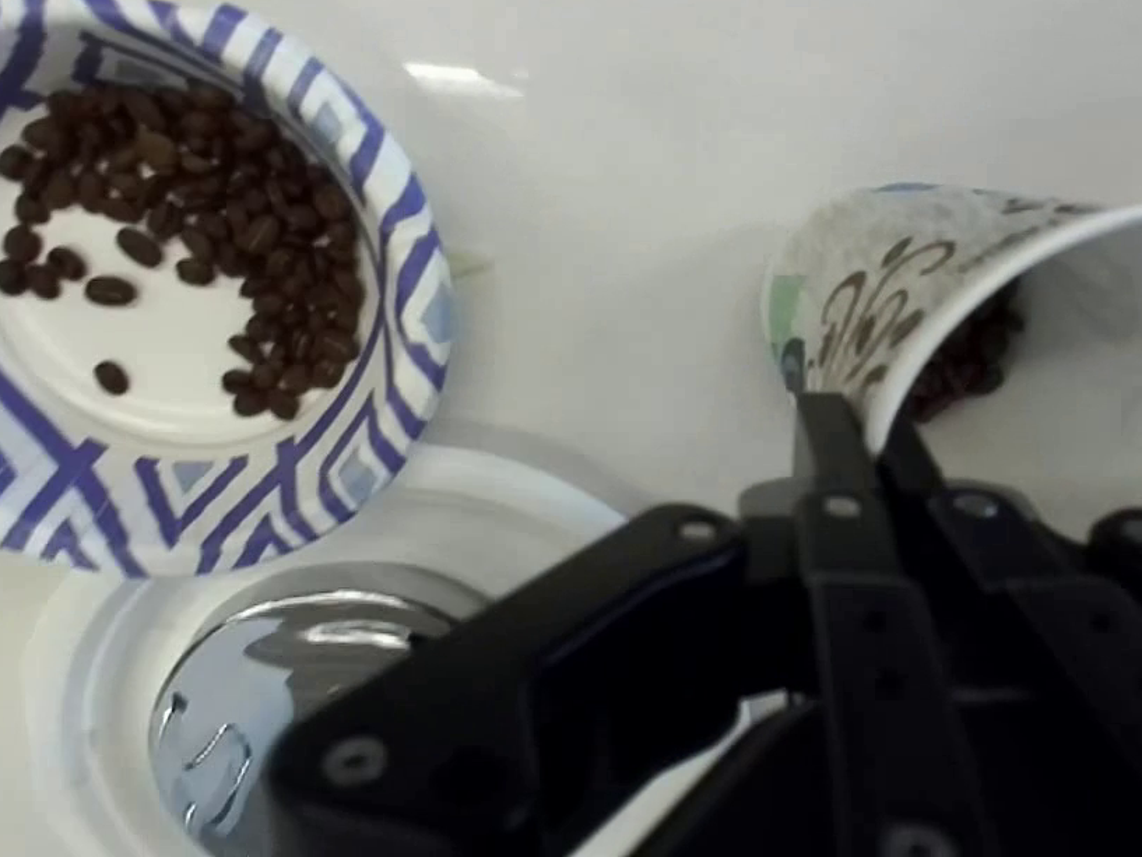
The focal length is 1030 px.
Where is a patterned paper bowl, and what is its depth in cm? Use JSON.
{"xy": [32, 470], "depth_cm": 26.6}
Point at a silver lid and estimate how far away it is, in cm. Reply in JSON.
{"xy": [319, 624], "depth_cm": 31.7}
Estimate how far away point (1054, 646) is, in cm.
9.3
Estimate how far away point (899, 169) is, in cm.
28.6
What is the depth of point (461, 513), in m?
0.306
